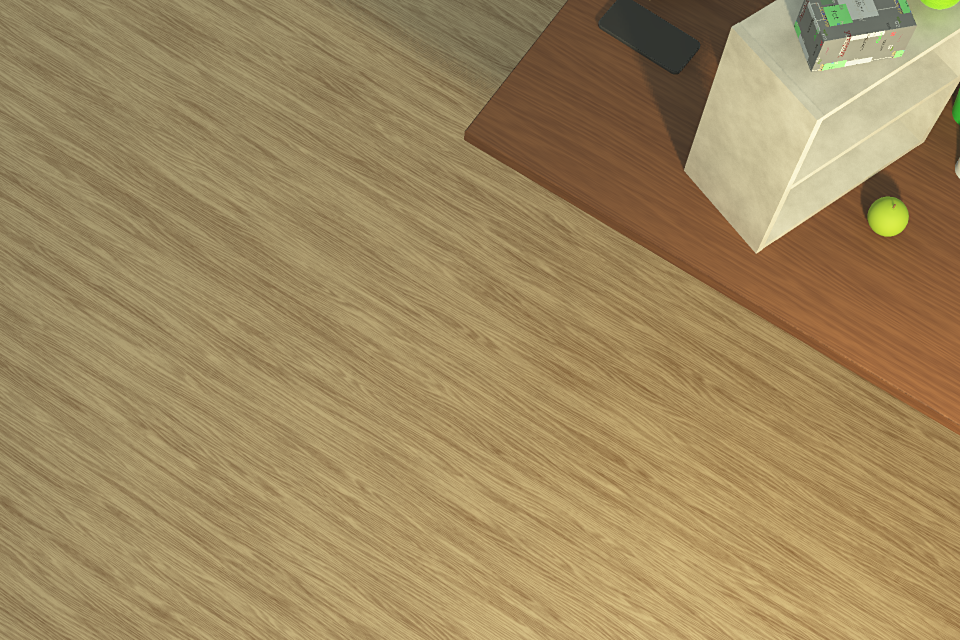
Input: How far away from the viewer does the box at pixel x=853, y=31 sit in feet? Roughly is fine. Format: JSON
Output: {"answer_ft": 7}
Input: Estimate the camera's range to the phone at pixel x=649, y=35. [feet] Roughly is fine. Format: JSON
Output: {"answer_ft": 8}
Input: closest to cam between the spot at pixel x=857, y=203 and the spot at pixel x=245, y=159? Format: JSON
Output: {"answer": "spot at pixel x=857, y=203"}
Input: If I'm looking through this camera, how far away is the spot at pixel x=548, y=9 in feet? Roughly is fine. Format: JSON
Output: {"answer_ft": 11}
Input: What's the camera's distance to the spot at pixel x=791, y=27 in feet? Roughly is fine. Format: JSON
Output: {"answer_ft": 7}
